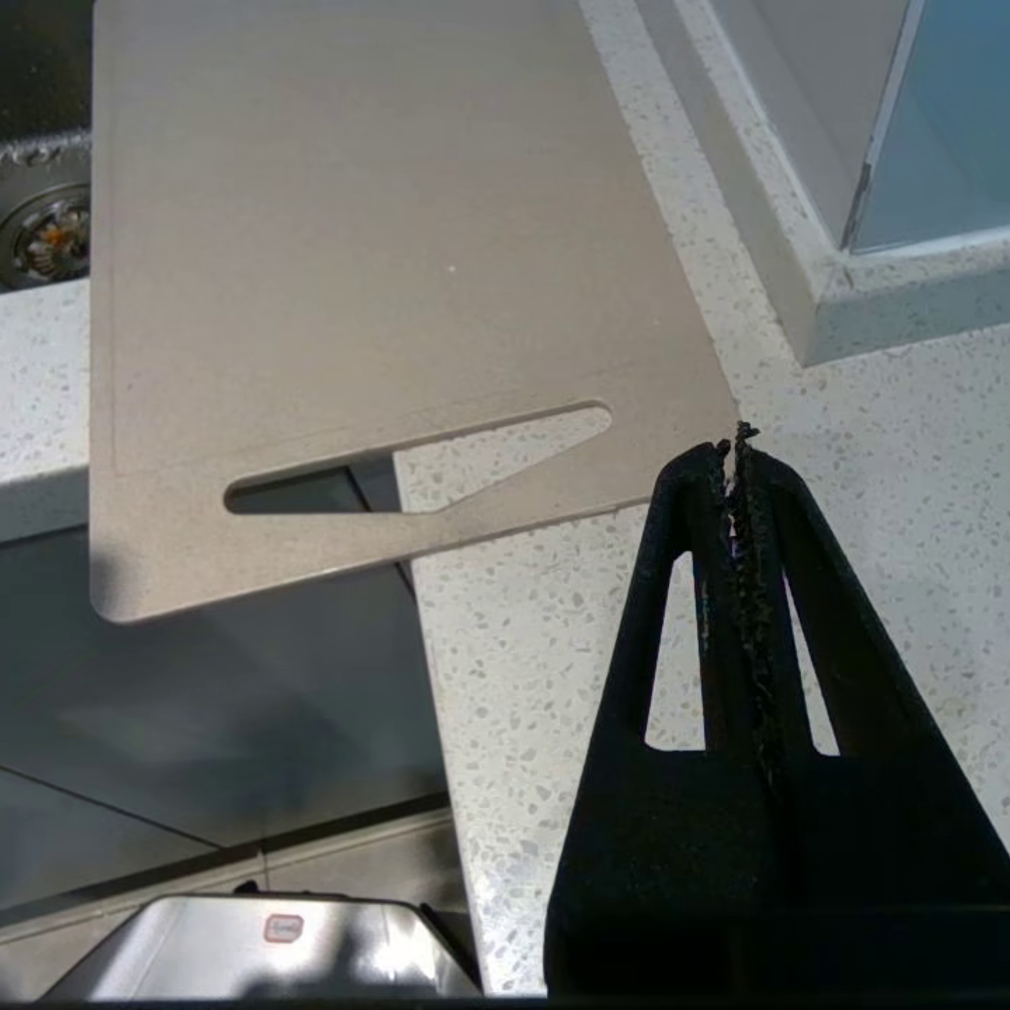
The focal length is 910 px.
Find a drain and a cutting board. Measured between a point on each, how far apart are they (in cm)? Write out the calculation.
Drain: at (42, 233), depth ~ 72.6 cm
Cutting board: at (386, 282), depth ~ 39.5 cm
Offset across the image ~ 39.2 cm
Depth offset = 72.6 - 39.5 = 33.1 cm
Straight-line distance = sqrt(offset across the image**2 + depth offset**2) = sqrt(39.2**2 + 33.1**2) = 51.3 cm
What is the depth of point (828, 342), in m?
0.369
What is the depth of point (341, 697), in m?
0.682
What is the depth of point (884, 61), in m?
0.277
